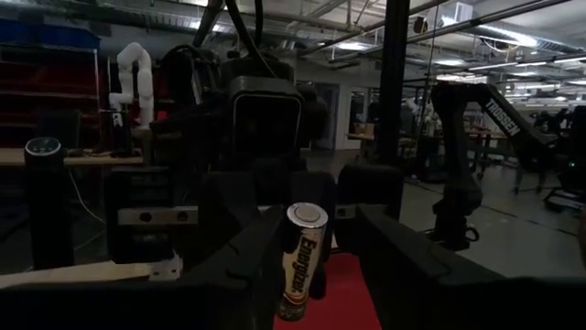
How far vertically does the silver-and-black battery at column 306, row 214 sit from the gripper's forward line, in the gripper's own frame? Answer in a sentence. To bring the jaws onto the silver-and-black battery at column 306, row 214 vertically in the wrist view, the gripper should travel 0.007 metres up.
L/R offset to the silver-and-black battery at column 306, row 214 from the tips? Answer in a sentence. The horizontal offset in the image from the tool tip to the silver-and-black battery at column 306, row 214 is 0.006 metres to the left.
